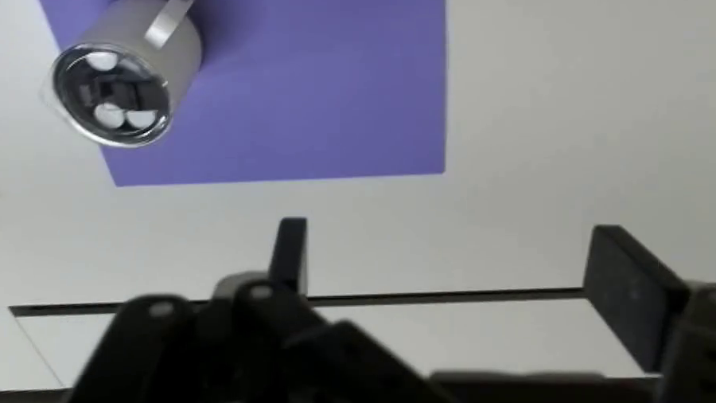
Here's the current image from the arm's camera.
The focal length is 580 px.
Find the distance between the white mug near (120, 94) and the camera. About 40.9 centimetres.
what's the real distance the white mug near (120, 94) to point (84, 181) I get 20.9 centimetres.
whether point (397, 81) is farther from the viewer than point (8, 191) no
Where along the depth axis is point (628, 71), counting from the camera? Around 49.4 centimetres.
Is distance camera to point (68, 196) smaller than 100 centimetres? yes
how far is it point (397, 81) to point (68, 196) They're about 35.8 centimetres apart.
